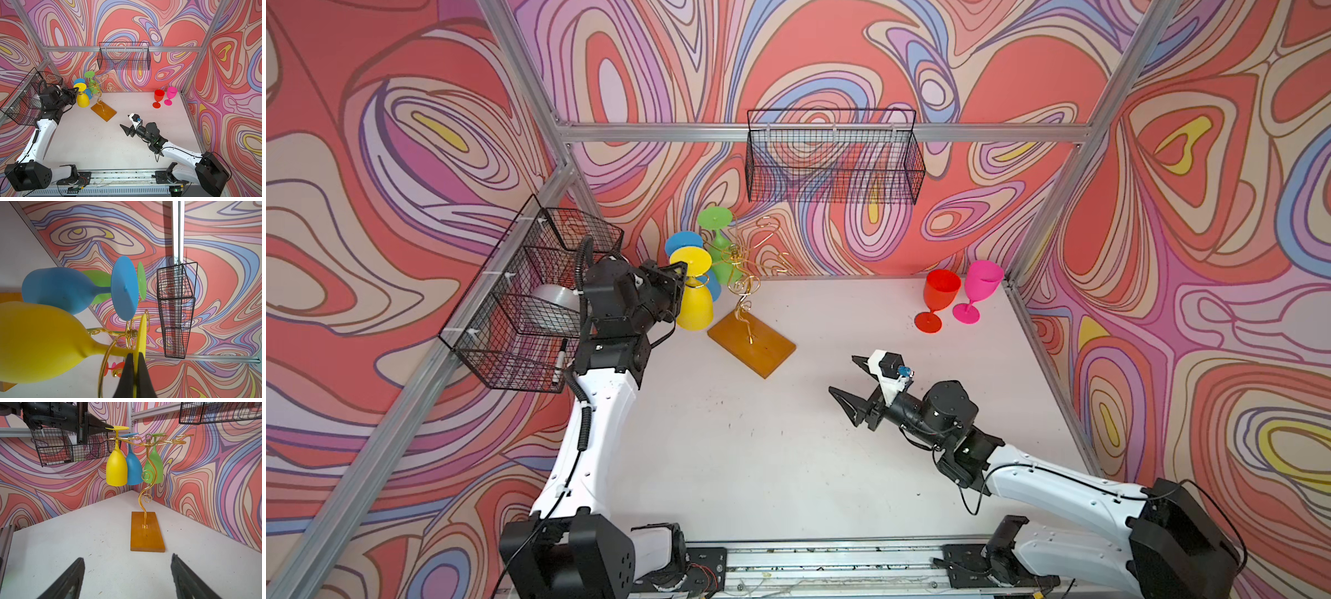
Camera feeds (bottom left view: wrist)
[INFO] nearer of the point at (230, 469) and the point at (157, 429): The point at (230, 469)
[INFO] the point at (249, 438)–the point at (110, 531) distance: 0.588 m
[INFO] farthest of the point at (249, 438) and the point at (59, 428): The point at (249, 438)
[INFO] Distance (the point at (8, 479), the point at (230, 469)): 0.919 m
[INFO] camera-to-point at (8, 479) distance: 0.458 m
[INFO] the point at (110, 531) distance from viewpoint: 0.475 m
